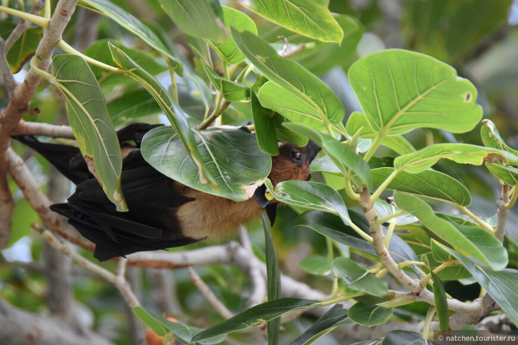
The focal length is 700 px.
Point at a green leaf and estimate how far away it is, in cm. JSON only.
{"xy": [90, 123], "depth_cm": 49.7}
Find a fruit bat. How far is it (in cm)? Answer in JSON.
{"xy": [157, 199], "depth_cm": 59.1}
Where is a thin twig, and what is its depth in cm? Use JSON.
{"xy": [93, 267], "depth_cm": 70.8}
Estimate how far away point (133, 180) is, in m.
0.592
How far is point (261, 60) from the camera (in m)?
0.449
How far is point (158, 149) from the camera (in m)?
0.514
